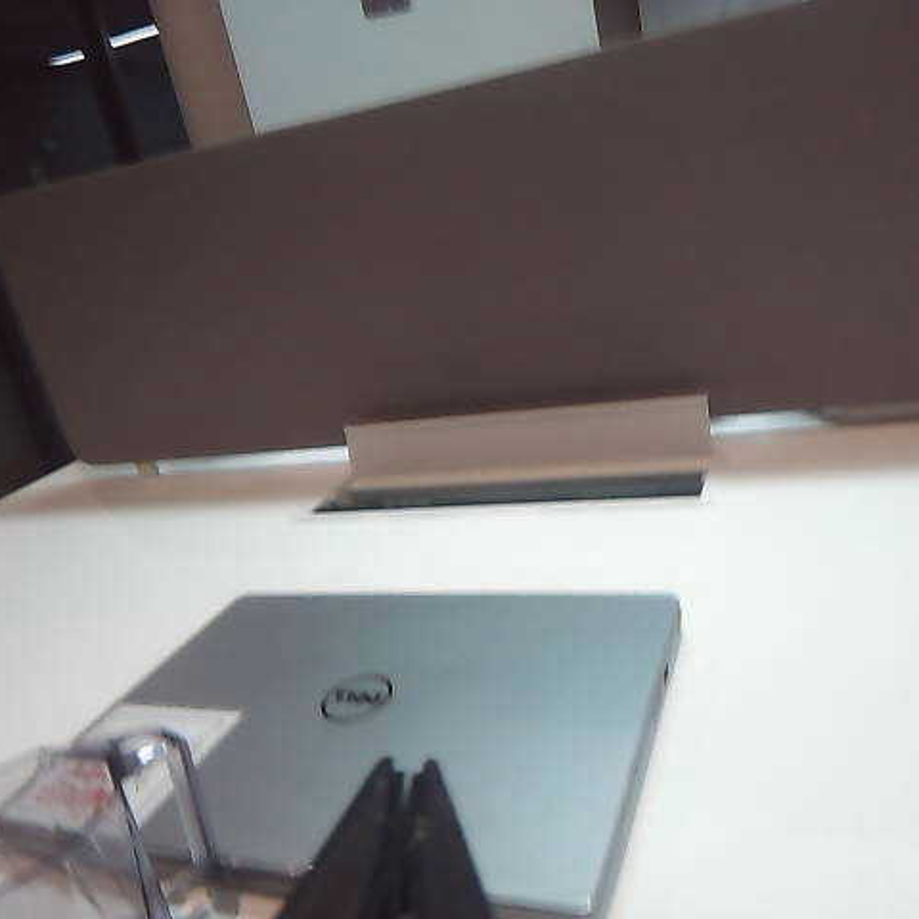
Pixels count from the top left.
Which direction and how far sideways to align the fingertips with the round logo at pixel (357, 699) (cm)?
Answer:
7.1 cm left.
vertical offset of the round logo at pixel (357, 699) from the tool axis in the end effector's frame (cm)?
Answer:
28.4 cm down.
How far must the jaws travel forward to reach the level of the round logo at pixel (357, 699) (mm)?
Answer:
Approx. 276 mm.
